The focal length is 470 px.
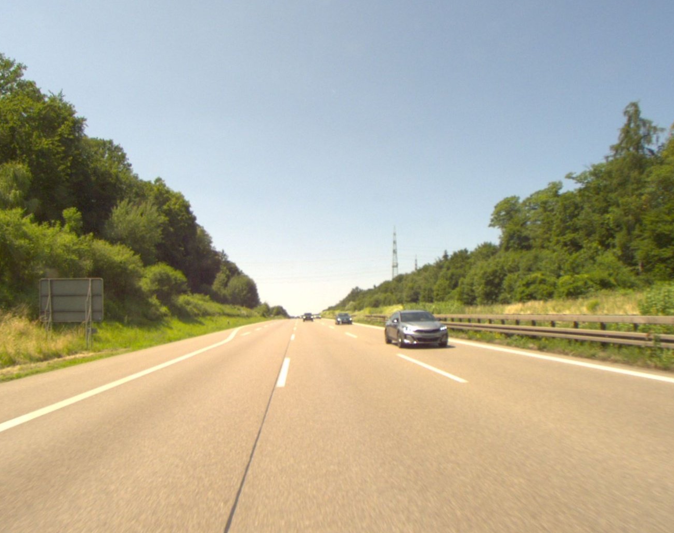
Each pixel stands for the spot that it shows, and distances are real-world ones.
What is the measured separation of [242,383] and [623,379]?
8276 mm

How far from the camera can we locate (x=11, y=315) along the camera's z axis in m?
21.2

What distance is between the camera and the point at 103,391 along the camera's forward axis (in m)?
10.0

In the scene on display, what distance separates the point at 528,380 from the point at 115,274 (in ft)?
119

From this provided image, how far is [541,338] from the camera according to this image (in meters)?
16.8

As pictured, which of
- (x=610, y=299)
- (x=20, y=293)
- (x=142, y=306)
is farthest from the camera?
(x=610, y=299)

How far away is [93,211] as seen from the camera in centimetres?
7246

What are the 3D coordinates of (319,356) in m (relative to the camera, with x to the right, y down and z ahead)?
(-0.76, 3.36, 17.31)

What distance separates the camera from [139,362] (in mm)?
16559

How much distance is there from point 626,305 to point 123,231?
5832 cm

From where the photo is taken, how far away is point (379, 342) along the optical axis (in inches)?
953

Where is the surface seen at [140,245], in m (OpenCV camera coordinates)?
(-26.49, -2.64, 60.87)

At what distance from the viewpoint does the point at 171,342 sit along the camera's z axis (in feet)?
92.8

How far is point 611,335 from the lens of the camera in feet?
49.1

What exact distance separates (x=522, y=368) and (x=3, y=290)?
2358 centimetres

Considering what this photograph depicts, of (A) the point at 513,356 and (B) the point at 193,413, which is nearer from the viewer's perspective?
(B) the point at 193,413

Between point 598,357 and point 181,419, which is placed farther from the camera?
point 598,357

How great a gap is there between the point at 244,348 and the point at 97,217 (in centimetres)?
6254

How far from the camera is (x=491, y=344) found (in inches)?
780

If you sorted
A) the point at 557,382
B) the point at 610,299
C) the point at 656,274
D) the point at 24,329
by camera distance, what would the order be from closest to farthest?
the point at 557,382 < the point at 24,329 < the point at 610,299 < the point at 656,274

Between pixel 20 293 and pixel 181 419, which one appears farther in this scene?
pixel 20 293

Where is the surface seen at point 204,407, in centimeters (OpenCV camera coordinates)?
(-244, 256, 810)

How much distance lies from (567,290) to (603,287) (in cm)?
418
